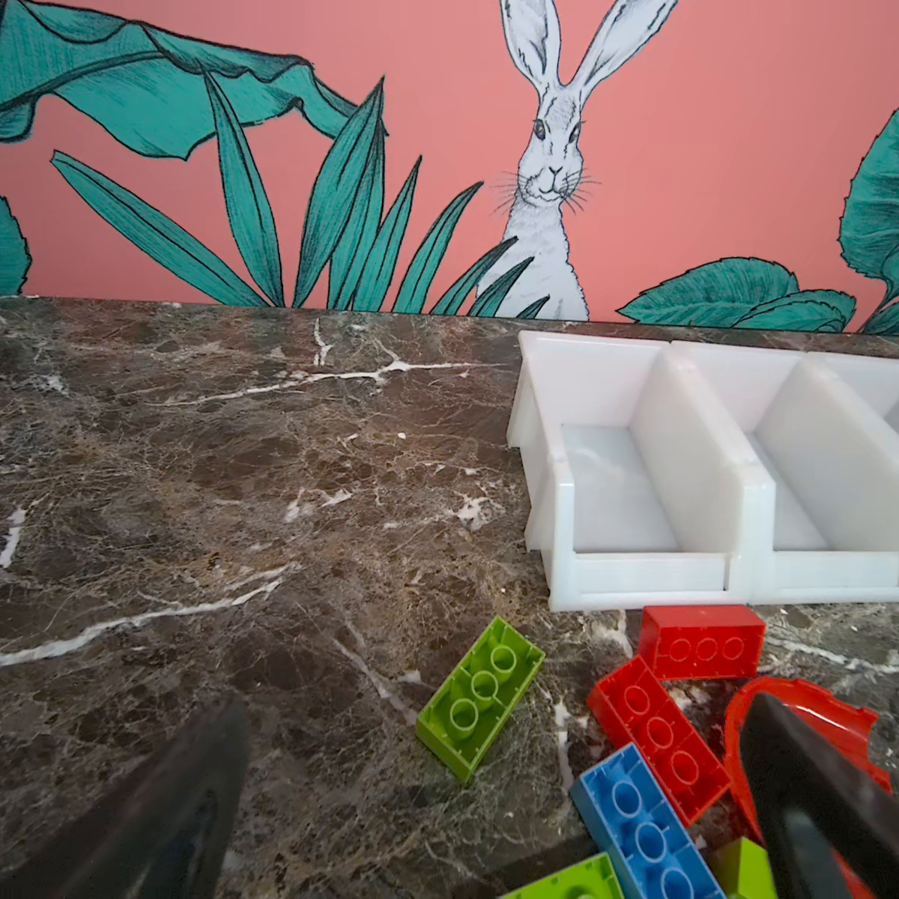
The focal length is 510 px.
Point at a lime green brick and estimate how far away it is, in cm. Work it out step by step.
Position in the image: (466, 713)
Opposite edges: (450, 676), (506, 718)
Span in the image = sqrt((506 - 450)^2 + (718 - 676)^2) = 70 px
Real span ≈ 3.3 cm
Depth = focal length * real span / span in the image = 510 * 3.3 / 70 = 24.0 cm
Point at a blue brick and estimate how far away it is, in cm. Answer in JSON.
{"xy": [631, 819], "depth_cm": 21.5}
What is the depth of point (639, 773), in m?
0.23
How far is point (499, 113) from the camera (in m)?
0.46
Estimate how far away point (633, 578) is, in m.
0.28
